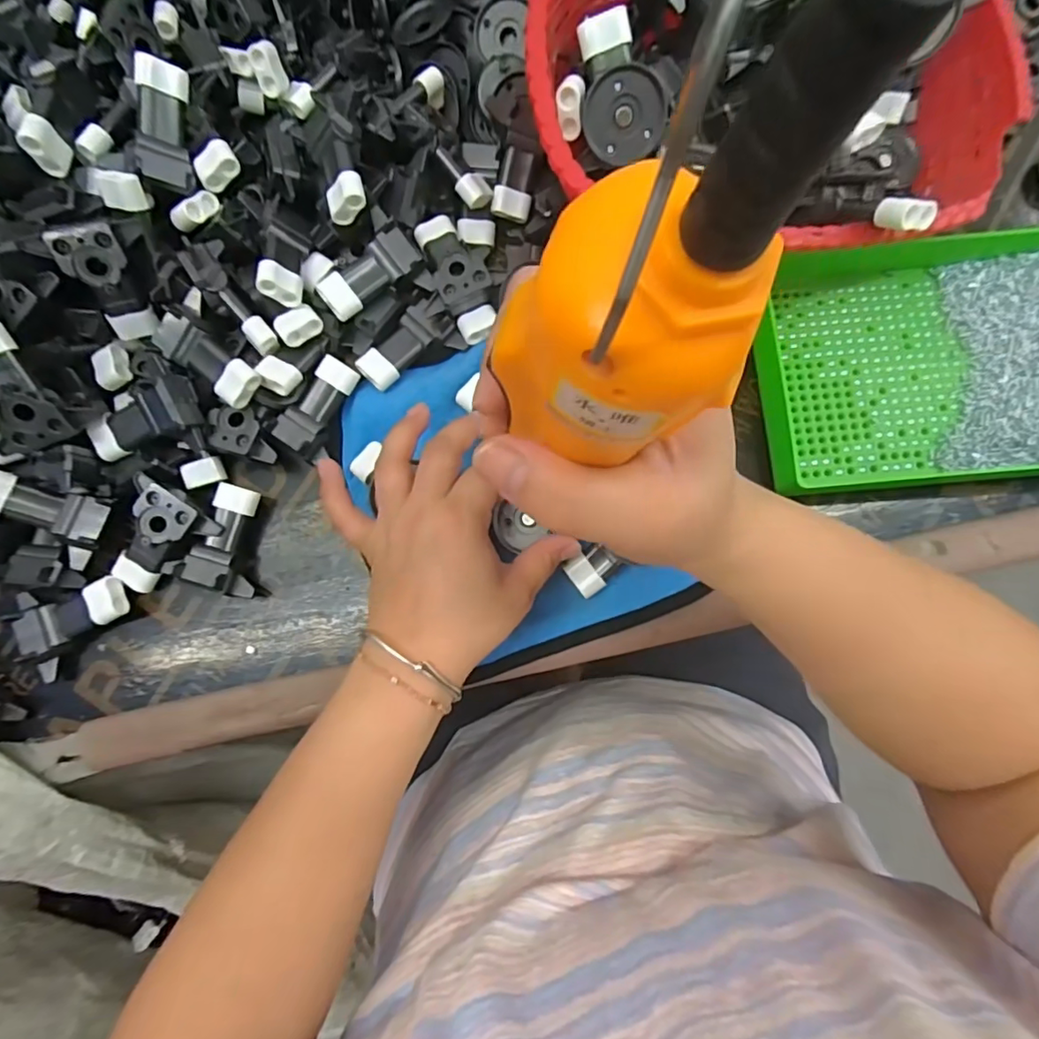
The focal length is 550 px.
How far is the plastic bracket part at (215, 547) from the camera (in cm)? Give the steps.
Endpoints: (246, 489), (213, 589)
True size ~ 6.5 cm
Size in the image = sqrt((246 - 213)**2 + (589 - 489)**2) = 105 px
Depth = focal length * true size / size in the image = 550 * 6.5 / 105 = 34.0 cm
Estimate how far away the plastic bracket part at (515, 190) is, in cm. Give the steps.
Endpoints: (519, 148), (507, 220)
True size ~ 4.7 cm
Size in the image = sqrt((519 - 507)**2 + (220 - 148)**2) = 73 px
Depth = focal length * true size / size in the image = 550 * 4.7 / 73 = 35.4 cm
